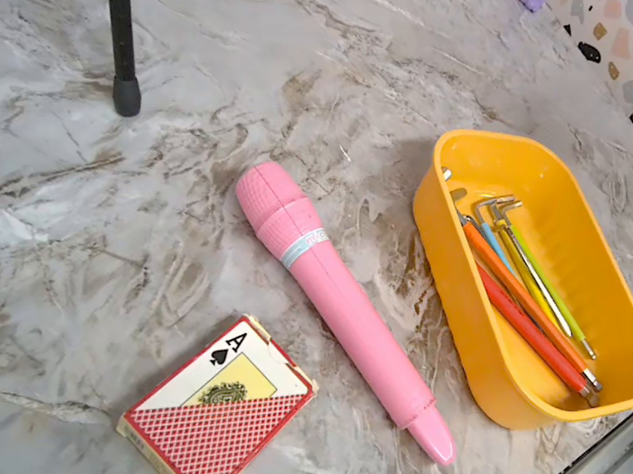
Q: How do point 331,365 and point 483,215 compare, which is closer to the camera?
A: point 331,365
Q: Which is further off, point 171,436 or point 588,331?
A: point 588,331
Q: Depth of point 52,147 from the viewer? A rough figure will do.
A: approx. 16 inches
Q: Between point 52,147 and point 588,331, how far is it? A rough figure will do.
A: approx. 17 inches
